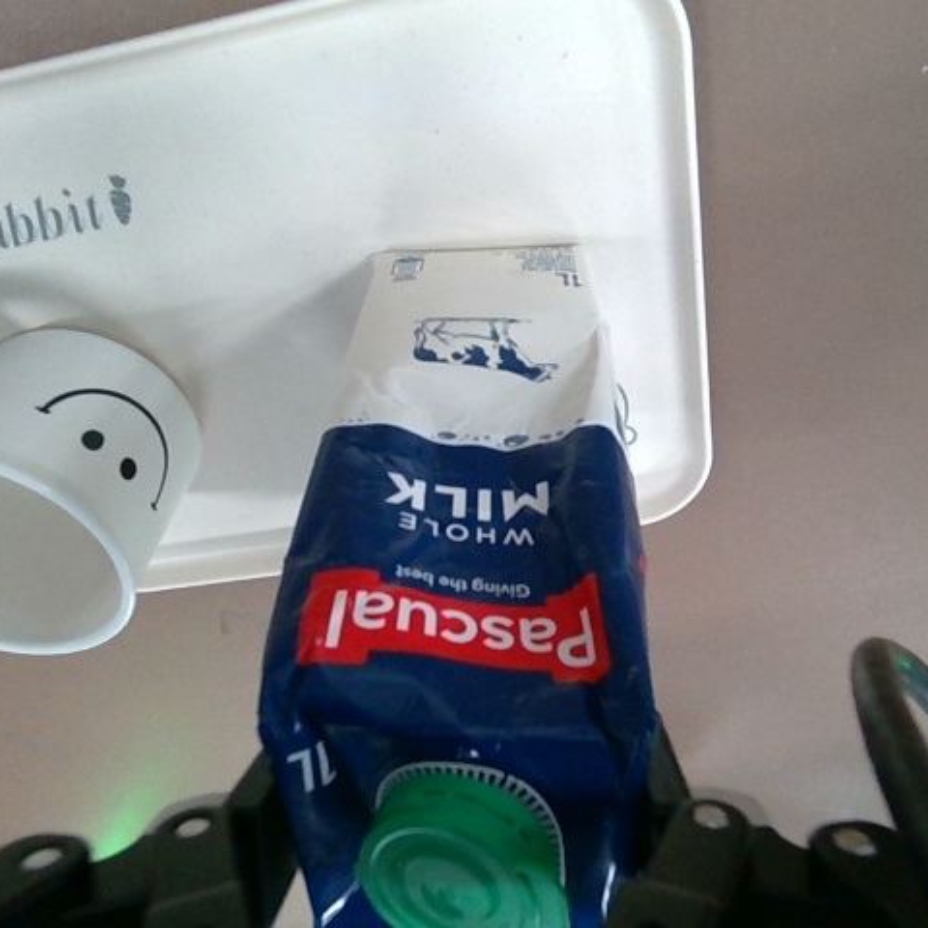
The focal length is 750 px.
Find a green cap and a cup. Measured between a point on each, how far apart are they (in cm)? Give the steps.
Green cap: pixel (459, 855), depth ≈ 11.9 cm
Cup: pixel (45, 472), depth ≈ 23.1 cm
Gap in the image plane ≈ 15.1 cm
Depth gap = 23.1 − 11.9 = 11.2 cm
Straight-line distance = √(gap in the image plane² + depth gap²) = √(15.1² + 11.2²) = 18.8 cm
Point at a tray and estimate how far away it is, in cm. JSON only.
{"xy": [182, 194], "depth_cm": 25.0}
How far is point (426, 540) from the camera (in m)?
0.152
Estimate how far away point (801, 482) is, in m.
0.341
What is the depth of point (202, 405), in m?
0.305
